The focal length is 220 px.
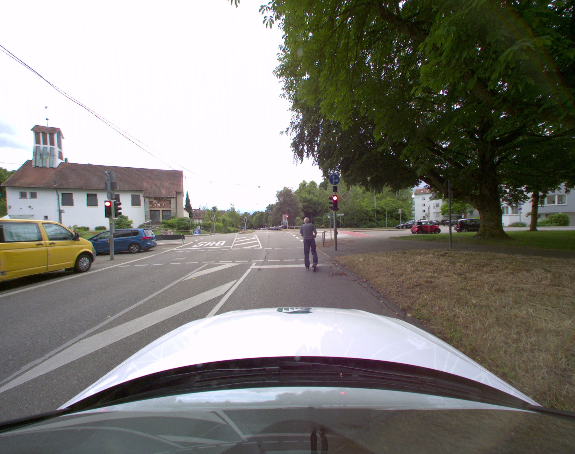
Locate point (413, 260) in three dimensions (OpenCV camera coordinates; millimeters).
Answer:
(3603, 1026, 6373)

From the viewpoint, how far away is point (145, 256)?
12.2 metres

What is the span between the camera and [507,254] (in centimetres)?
691

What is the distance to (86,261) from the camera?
8.15m

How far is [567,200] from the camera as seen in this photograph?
2938 centimetres

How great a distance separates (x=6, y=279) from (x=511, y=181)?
26.6 meters

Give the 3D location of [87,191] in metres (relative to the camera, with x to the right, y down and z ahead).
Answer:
(-36.78, -6.03, 38.82)

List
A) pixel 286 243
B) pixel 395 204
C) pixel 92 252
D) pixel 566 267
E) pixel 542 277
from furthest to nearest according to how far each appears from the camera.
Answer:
pixel 395 204 > pixel 286 243 > pixel 92 252 > pixel 566 267 > pixel 542 277

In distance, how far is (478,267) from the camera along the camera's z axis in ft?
17.1

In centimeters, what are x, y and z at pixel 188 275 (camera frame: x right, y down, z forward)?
(-327, 154, 680)

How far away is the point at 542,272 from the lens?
420cm

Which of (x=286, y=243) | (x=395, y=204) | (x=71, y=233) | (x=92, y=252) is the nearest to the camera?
(x=71, y=233)

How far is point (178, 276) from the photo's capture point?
6.61 meters

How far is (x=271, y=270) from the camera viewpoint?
7.45 meters

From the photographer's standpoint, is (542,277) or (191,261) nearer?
(542,277)

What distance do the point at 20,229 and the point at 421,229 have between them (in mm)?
29302

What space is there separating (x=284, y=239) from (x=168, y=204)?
3273 centimetres

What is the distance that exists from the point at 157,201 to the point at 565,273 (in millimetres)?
49835

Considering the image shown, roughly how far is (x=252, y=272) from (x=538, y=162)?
15531 millimetres

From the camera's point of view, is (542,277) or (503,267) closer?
(542,277)

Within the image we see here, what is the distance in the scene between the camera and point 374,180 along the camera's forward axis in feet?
53.5

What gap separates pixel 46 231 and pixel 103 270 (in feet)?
6.99

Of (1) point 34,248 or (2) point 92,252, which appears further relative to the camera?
(2) point 92,252
